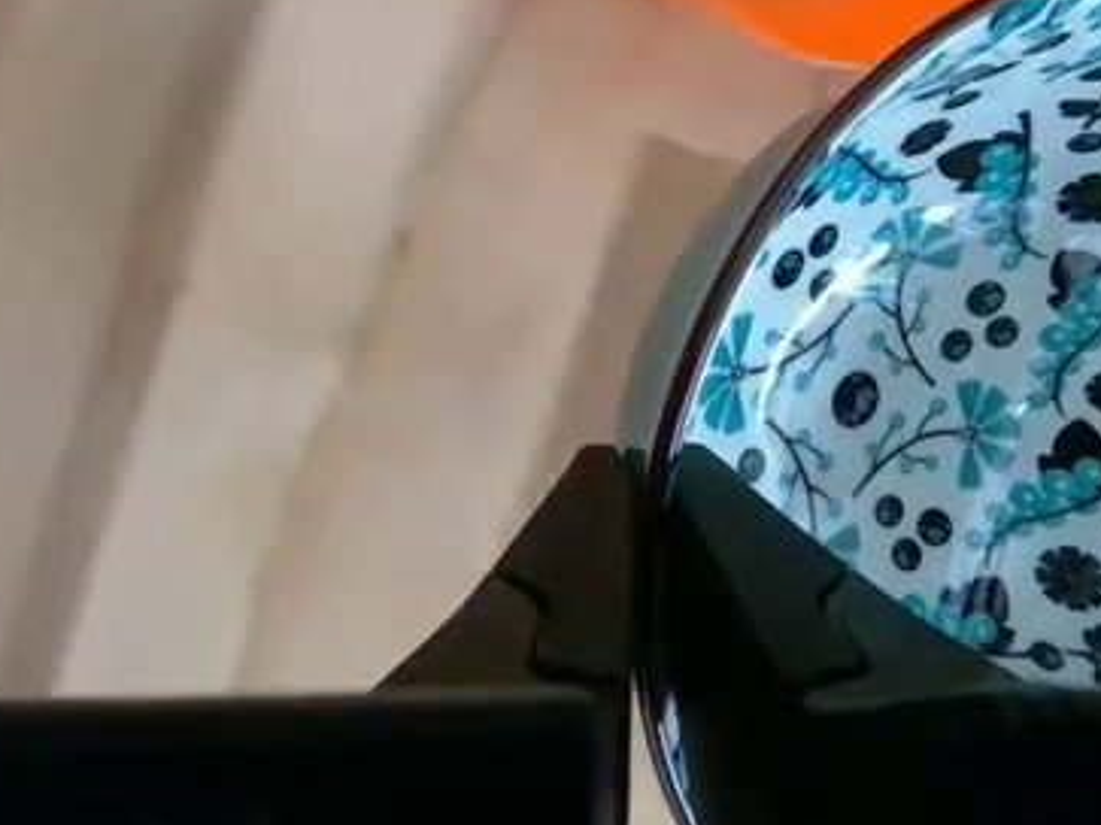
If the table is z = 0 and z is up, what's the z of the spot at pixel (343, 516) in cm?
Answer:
~0.0 cm
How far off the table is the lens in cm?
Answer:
~22.4 cm
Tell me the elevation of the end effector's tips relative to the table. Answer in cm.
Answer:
~12.7 cm
